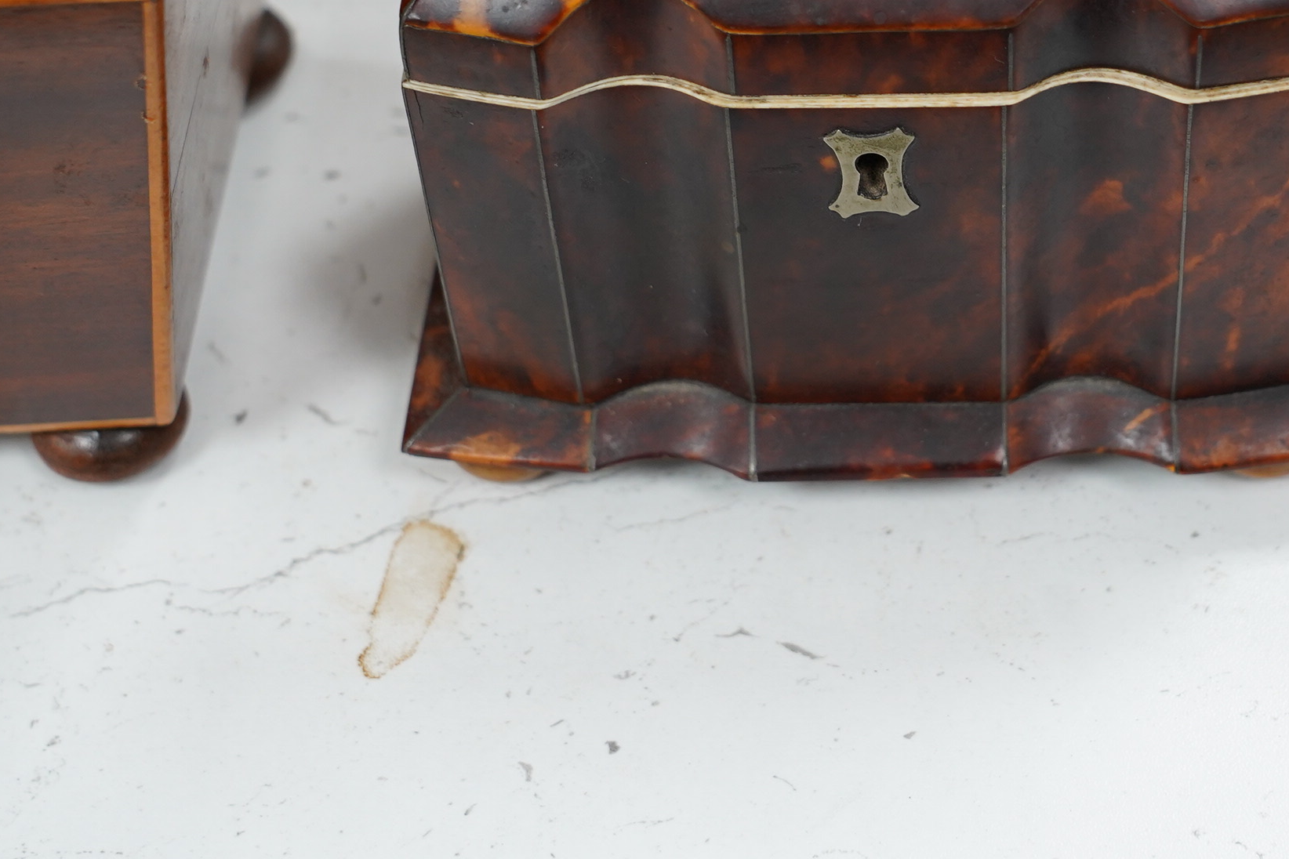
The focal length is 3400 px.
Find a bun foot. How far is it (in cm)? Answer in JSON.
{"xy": [109, 450], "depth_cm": 68.1}
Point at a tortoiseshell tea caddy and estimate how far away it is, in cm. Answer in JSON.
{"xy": [876, 70], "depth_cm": 61.9}
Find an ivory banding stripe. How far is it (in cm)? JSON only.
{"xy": [904, 96], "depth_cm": 62.3}
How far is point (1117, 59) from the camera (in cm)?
62.7
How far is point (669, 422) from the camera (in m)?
0.682
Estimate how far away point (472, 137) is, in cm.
63.5
